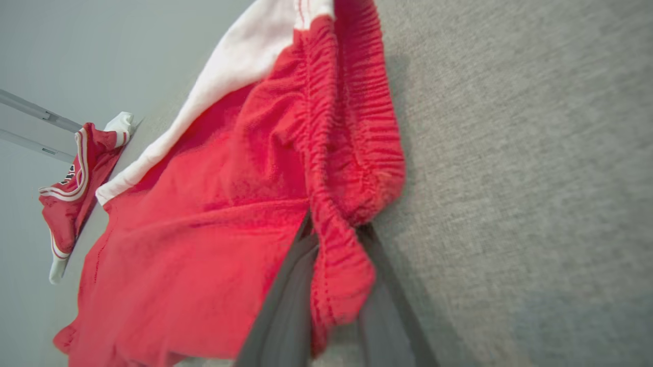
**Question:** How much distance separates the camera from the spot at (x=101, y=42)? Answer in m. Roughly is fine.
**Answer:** 0.56 m

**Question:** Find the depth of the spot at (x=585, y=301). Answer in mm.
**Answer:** 56 mm

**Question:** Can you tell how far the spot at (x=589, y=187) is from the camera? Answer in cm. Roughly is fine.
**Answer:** 6 cm

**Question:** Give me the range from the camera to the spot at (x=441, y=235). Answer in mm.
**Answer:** 77 mm

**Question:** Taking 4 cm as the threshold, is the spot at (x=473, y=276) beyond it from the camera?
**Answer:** yes

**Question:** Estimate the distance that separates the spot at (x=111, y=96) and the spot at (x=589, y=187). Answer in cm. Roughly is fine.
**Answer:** 95 cm

